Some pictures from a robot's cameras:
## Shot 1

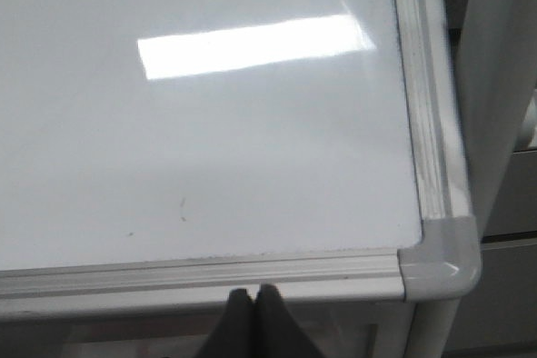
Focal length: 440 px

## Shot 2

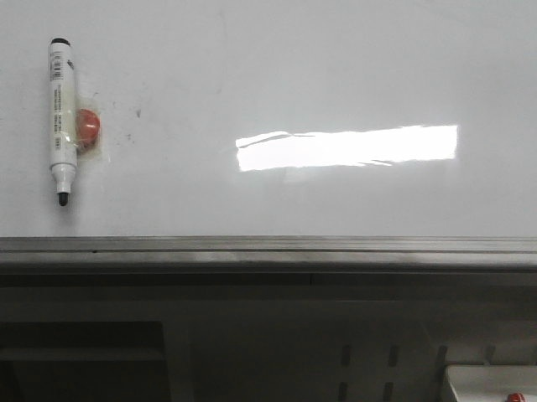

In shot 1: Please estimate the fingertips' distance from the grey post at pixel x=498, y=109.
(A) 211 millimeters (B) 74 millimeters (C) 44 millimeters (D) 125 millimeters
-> D
